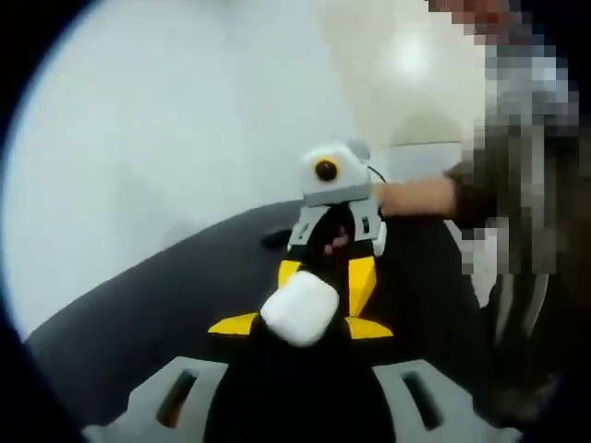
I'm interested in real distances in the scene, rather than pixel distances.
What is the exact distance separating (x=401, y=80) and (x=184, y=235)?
3.106 feet

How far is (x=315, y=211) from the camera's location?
220mm

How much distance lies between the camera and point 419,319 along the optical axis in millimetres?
110

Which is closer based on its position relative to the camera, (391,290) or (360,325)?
(360,325)

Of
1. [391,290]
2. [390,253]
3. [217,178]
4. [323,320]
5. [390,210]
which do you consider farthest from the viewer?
[217,178]

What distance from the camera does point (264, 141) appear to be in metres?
0.803

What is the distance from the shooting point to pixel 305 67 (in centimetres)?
59.6

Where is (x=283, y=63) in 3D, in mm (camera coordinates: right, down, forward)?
(-78, -703, 615)

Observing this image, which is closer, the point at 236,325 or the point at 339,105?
the point at 236,325

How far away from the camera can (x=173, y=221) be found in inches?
21.64

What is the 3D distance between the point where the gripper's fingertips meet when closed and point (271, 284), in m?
0.091

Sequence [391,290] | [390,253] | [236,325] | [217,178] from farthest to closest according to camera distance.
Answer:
1. [217,178]
2. [390,253]
3. [391,290]
4. [236,325]

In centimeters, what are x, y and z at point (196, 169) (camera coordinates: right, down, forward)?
(-38.8, -21.4, 62.6)

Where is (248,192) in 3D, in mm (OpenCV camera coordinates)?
(-240, -159, 862)

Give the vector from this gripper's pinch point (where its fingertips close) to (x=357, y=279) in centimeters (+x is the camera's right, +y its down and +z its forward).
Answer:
(4.5, -1.2, 1.3)

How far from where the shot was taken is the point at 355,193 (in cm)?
20.0

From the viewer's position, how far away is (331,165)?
186 mm

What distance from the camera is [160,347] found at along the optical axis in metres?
0.119

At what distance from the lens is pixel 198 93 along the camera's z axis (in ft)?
1.888

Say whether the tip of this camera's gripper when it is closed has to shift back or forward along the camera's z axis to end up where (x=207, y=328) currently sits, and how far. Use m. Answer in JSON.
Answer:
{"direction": "forward", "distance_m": 0.024}

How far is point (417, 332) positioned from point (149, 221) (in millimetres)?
668

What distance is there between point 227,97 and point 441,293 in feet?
3.269

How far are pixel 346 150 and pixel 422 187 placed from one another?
0.179 m

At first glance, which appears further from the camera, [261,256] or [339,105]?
[339,105]

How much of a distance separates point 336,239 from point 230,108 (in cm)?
84.6

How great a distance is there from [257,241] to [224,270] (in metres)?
0.117

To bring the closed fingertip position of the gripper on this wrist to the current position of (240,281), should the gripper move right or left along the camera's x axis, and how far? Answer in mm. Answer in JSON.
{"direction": "left", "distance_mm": 73}
